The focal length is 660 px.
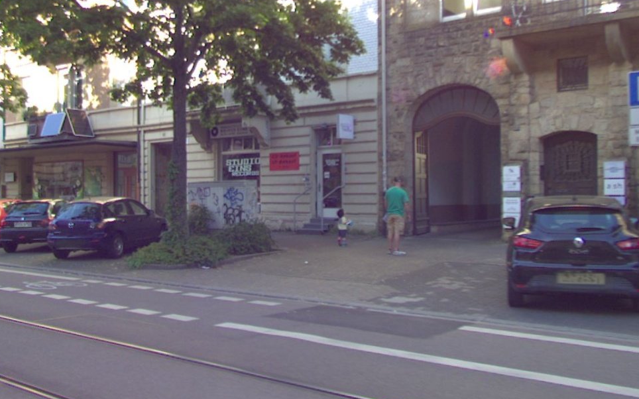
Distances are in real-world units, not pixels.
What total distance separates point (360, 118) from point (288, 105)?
2.52 meters

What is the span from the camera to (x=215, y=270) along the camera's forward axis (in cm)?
1368

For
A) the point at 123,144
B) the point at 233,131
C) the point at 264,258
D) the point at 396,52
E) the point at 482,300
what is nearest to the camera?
the point at 482,300

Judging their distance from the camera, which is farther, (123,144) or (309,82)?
(123,144)

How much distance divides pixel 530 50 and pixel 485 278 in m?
7.50

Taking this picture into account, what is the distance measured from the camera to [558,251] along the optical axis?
28.7 feet

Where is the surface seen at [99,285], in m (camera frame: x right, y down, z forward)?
(-3.97, 1.51, 11.59)

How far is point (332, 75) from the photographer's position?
16.8 m

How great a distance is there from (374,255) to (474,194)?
9.48 m

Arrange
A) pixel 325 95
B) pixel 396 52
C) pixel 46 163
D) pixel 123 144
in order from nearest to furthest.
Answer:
pixel 396 52, pixel 325 95, pixel 123 144, pixel 46 163

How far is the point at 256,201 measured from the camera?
16649mm

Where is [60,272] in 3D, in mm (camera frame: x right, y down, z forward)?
(-5502, 1522, 13592)

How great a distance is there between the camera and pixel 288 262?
14531 mm

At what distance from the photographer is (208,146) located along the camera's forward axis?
910 inches

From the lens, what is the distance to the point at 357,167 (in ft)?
64.9

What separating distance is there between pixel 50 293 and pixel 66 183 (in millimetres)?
20316

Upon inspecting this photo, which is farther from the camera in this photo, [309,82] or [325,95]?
[325,95]

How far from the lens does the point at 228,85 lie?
21354 mm

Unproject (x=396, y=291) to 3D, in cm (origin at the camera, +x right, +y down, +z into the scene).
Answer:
(118, 141, 1067)

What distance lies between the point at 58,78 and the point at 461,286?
935 inches

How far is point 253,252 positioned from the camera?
15386 mm

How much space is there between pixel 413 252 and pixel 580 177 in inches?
169

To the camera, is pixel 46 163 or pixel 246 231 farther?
pixel 46 163
